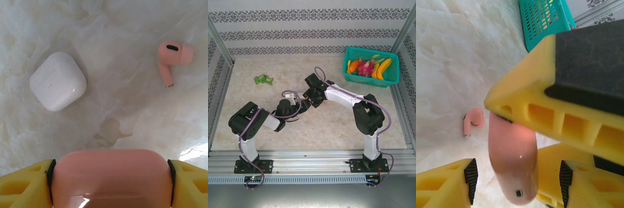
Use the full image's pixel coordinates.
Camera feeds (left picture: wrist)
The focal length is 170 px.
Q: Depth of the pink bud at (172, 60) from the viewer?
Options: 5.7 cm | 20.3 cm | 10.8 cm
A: 10.8 cm
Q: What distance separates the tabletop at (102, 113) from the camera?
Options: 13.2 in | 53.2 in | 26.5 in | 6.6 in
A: 6.6 in
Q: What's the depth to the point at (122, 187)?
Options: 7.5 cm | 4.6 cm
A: 7.5 cm
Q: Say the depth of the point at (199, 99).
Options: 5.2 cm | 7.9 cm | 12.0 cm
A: 12.0 cm
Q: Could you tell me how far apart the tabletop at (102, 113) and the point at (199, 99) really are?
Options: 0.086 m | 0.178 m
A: 0.086 m
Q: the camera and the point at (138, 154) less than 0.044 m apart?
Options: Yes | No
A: No
